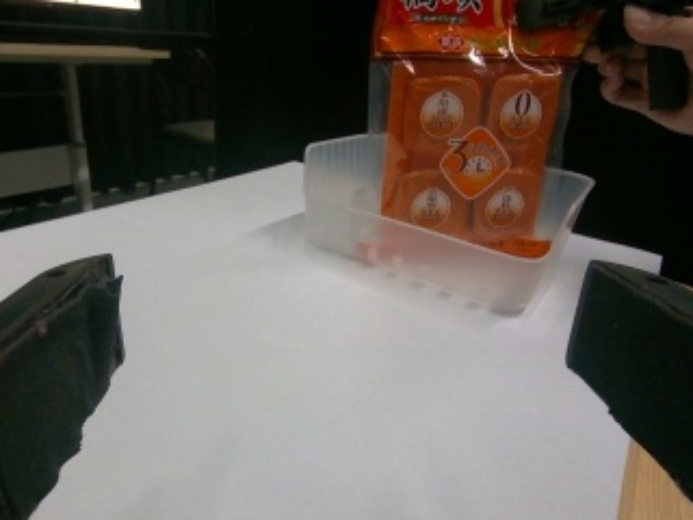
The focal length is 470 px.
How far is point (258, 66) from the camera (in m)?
1.50
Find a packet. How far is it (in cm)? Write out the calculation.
Pixel: (471, 76)
Edge pixels: (371, 95), (561, 135)
Apparent size = √((561 − 371)² + (135 − 95)²) = 194 px
Physical size ≈ 16.8 cm
Depth = focal length × physical size / apparent size = 470 × 16.8 / 194 = 40.7 cm
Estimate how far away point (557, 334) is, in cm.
34.6
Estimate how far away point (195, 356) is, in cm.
29.4
